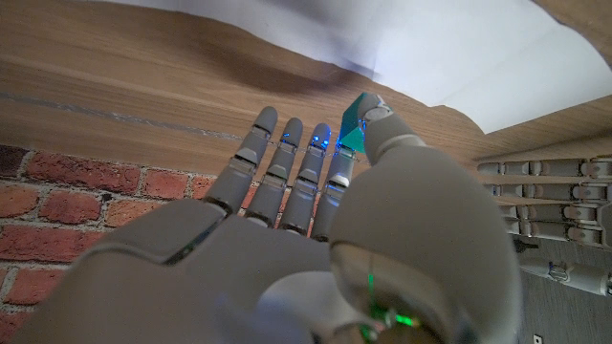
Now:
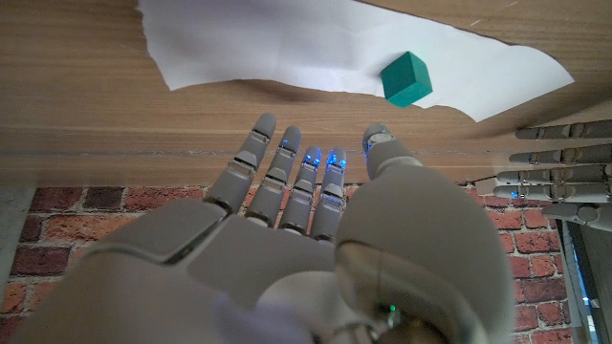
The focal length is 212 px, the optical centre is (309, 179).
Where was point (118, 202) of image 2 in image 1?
[14, 167]
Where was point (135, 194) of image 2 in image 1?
[43, 161]
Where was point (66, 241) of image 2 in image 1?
out of view
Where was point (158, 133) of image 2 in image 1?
[57, 73]
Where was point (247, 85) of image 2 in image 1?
[186, 20]
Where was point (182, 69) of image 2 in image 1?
out of view
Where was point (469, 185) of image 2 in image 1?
hidden
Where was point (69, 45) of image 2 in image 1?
out of view
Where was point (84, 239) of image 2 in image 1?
out of view
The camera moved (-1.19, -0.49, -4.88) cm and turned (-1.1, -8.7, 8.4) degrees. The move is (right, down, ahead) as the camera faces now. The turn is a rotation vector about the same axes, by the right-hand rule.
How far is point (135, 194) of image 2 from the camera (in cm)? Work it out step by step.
Same point in image 1: (43, 161)
Lens distortion: small
With the camera's turn undone = (43, 161) rotated by (1.1, 8.7, -8.4) degrees = (113, 191)
Shift in x = 113 - 135 = -22 px
Pixels from centre = 113 - 309 = -196 px
Depth = (focal length * move right - pixels from centre * move ahead) / shift = (212 * (-1.19) - (-196) * (-4.88)) / (-22) = (-252.28 - 956.48) / (-22) = -1208.76 / (-22) = 54.9 cm
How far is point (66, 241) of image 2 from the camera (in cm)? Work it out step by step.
Same point in image 1: out of view, so can't triangulate
Depth: about 51.5 cm
